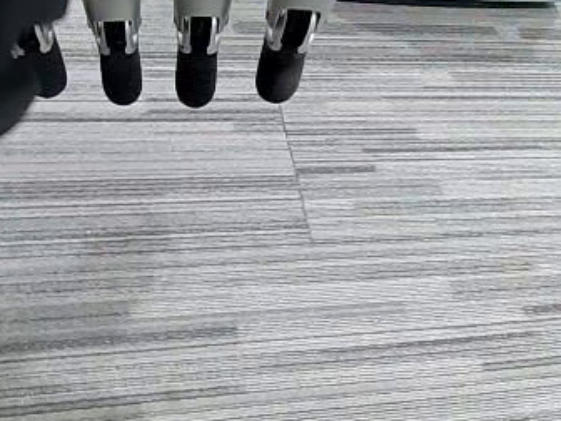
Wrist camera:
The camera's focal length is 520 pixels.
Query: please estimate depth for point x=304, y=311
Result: It's about 714 millimetres away.
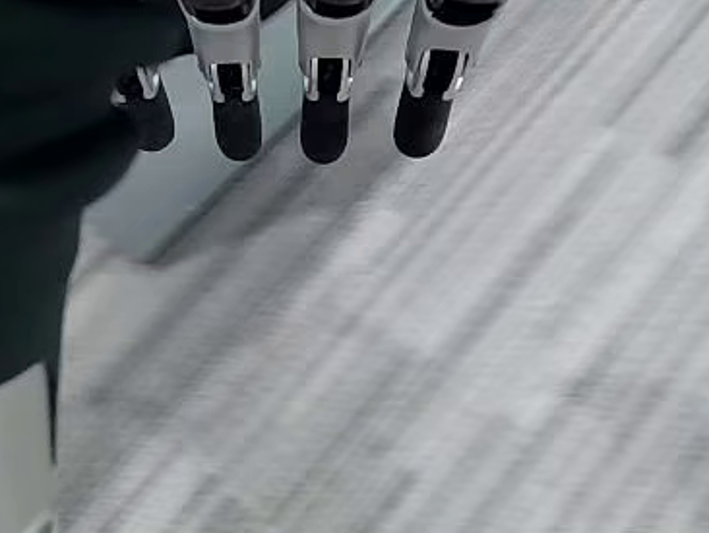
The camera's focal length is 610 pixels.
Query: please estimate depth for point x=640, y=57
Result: It's about 783 millimetres away.
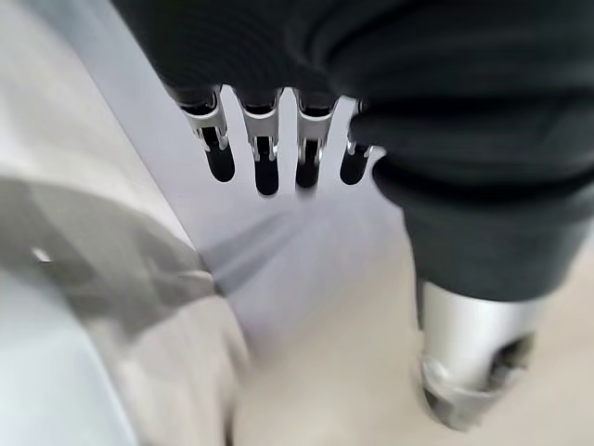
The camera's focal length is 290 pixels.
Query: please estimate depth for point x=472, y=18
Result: It's about 34 millimetres away.
